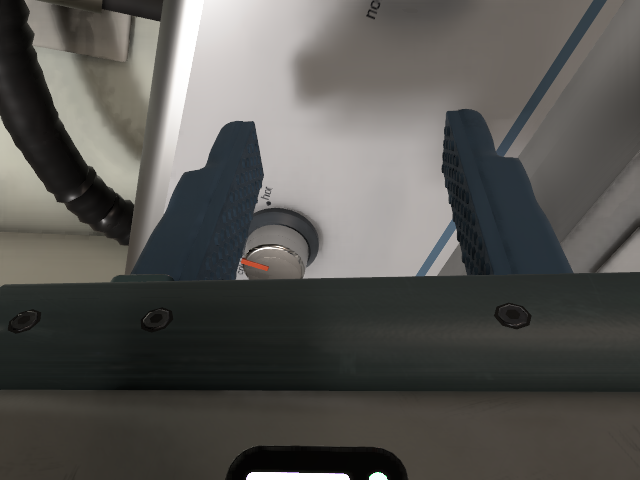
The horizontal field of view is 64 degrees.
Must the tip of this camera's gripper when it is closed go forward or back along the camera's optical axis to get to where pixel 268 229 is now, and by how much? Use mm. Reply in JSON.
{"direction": "forward", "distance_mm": 70}

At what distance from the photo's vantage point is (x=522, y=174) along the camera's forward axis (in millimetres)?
120

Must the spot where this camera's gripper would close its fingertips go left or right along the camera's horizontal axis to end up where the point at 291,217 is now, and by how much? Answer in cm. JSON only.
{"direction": "left", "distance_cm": 2.2}

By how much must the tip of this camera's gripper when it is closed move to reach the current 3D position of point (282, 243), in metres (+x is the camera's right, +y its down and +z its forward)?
(-0.026, 0.031, 0.063)

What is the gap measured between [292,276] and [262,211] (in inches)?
1.28

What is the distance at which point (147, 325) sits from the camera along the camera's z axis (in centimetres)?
7.4

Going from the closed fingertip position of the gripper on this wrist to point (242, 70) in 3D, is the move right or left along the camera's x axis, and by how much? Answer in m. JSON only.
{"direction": "left", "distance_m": 0.039}

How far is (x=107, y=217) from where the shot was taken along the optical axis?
14.01 inches

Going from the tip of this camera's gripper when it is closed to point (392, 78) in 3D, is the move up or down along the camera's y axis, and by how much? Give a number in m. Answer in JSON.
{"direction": "up", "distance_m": 0.031}

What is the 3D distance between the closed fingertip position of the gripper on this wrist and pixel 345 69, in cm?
4.8

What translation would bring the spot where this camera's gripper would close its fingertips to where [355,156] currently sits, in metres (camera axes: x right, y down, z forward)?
(0.006, -0.005, 0.056)

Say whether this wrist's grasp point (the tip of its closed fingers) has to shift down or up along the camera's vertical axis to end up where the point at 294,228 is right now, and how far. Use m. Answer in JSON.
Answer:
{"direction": "down", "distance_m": 0.025}

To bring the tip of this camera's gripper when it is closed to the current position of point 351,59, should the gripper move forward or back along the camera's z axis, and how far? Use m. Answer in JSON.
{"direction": "forward", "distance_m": 0.031}

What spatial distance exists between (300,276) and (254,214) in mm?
36

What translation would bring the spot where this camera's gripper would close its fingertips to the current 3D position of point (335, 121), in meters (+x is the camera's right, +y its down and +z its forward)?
(-0.003, -0.018, 0.047)

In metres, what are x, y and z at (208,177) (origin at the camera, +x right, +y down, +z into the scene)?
(-0.028, -0.016, 0.131)

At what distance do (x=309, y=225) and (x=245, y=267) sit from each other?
0.035 meters

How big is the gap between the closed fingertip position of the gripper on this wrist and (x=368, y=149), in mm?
55

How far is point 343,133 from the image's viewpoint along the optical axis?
211 millimetres

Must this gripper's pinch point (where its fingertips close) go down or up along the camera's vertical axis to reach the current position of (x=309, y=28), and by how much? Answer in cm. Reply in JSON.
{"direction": "up", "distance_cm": 4.6}
